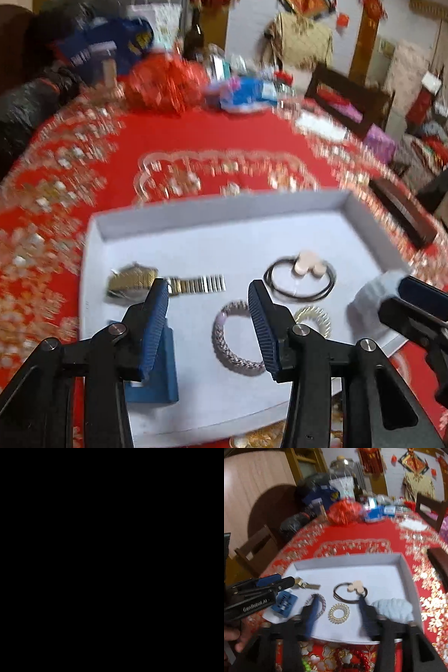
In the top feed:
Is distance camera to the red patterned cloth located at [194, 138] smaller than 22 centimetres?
No.
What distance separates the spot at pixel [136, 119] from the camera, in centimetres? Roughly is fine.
About 45 centimetres.
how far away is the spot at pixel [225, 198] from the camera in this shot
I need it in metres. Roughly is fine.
About 0.25 metres.
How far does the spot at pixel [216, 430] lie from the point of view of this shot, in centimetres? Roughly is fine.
About 12 centimetres.
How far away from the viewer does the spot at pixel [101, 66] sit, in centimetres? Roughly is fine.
About 46 centimetres.
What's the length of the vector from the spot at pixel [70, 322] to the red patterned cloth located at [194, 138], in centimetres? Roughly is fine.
About 35 centimetres.
